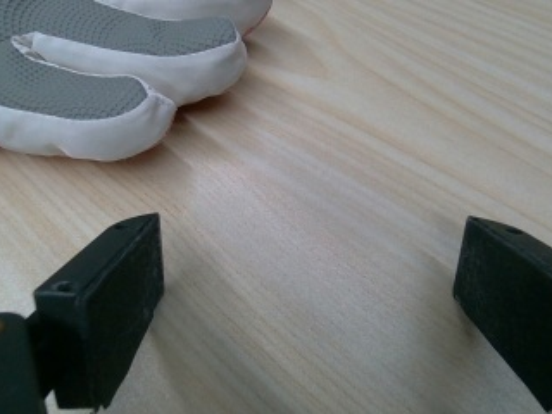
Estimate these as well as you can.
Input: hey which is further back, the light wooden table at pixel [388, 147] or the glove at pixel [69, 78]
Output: Probably the light wooden table.
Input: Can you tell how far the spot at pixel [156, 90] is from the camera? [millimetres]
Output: 113 mm.
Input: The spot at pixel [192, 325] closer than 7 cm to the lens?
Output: no
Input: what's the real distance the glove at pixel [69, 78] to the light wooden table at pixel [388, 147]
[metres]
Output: roughly 0.100 m
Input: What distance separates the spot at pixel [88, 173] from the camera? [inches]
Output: That's 4.7 in.
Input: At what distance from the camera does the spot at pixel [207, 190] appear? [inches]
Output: It's 4.6 in away.
